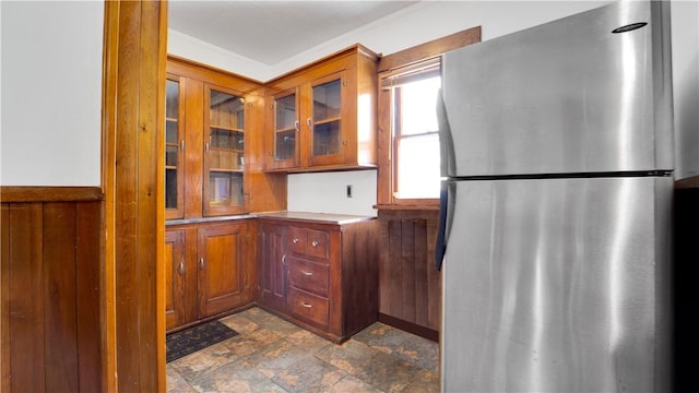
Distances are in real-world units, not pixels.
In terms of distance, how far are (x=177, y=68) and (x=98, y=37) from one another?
1.85 metres

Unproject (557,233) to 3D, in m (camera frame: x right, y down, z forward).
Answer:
(0.65, 0.11, 0.91)

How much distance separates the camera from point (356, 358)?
2.02 metres

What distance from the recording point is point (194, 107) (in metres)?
2.61

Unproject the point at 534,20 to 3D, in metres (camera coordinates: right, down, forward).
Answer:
(1.19, -1.13, 1.87)

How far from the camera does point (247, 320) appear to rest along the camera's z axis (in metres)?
2.62

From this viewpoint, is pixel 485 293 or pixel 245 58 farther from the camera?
pixel 245 58

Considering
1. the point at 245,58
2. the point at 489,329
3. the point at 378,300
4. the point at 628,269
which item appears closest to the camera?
the point at 628,269

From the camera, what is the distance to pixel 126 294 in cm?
91

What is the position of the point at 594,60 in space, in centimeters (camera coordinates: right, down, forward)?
(73, -41, 87)

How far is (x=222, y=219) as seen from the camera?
8.77 ft

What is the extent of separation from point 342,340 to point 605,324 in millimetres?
1734

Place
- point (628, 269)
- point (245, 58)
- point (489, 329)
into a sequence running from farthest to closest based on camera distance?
point (245, 58) → point (489, 329) → point (628, 269)

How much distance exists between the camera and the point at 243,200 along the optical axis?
2980 mm

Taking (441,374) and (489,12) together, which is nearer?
(441,374)

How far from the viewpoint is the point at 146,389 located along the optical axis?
95 cm

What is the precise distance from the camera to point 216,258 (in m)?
2.65

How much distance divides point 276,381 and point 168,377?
68 cm

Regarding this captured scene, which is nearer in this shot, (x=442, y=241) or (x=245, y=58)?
(x=442, y=241)

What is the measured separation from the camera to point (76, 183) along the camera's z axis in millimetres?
871

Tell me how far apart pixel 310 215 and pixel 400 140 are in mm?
1093

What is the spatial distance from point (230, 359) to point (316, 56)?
281 cm

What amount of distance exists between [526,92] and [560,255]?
1.77 feet
